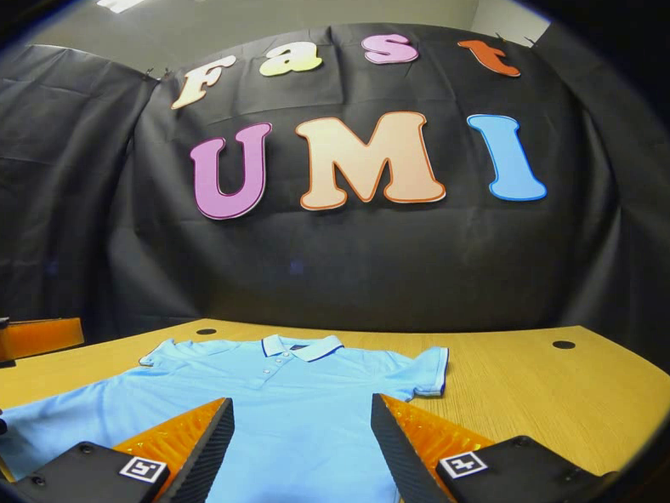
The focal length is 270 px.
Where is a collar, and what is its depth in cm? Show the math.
Position in the image: (275, 344)
Endpoints: (262, 346), (336, 348)
Apparent span = sqrt((336 - 262)**2 + (348 - 346)**2) = 74 px
Real span ~ 14.5 cm
Depth = focal length * real span / apparent span = 270 * 14.5 / 74 = 52.9 cm
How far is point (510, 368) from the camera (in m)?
0.316
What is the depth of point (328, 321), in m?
0.690
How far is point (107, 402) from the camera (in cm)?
25.2
